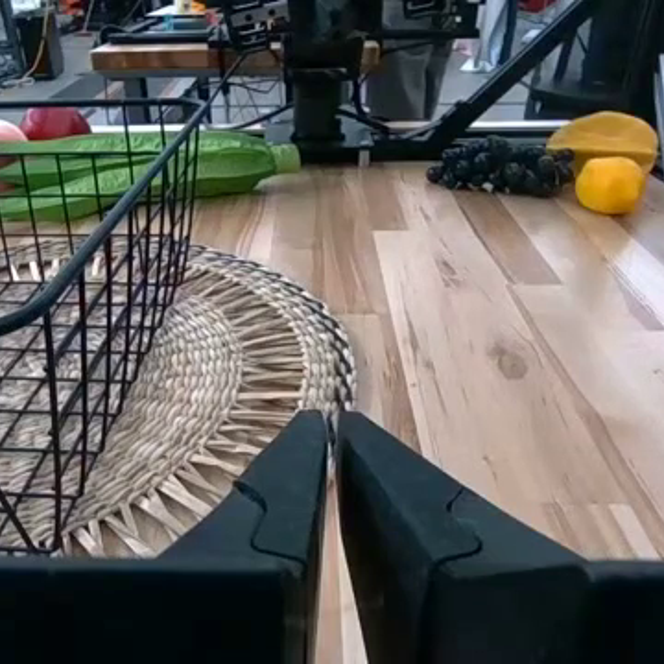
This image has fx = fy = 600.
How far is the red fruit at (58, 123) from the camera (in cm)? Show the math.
Real size ≈ 6.7 cm
Edges: (23, 123), (87, 123)
Size in pixels = 87 − 23 = 64 px
Distance = focal length × real size ÷ size in pixels = 600 × 6.7 ÷ 64 = 62.8 cm
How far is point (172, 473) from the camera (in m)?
0.29
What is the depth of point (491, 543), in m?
0.06
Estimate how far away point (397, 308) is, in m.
0.42
